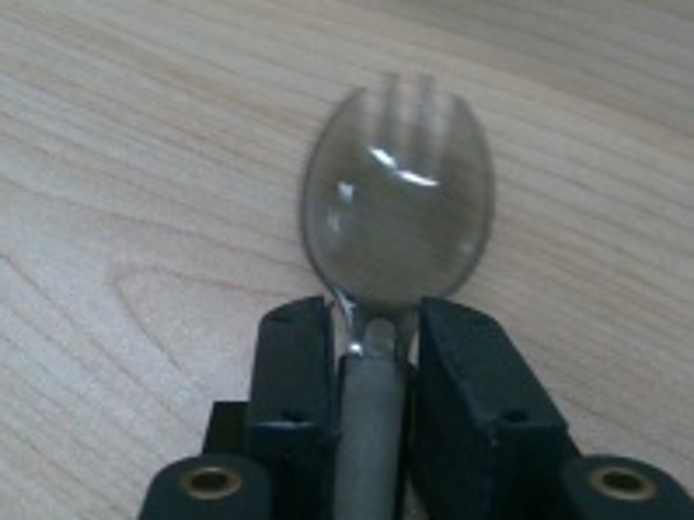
Pixel 214,47 vs the spoon at 392,239, which is nearer the lens? Reply in plain English. -> That would be the spoon at 392,239.
Pixel 524,260 vs pixel 566,5, which is nearer the lens? Reply in plain English. -> That would be pixel 524,260.
Pixel 263,434 vs pixel 22,239, which is nearer the lens? Reply in plain English. -> That would be pixel 263,434.
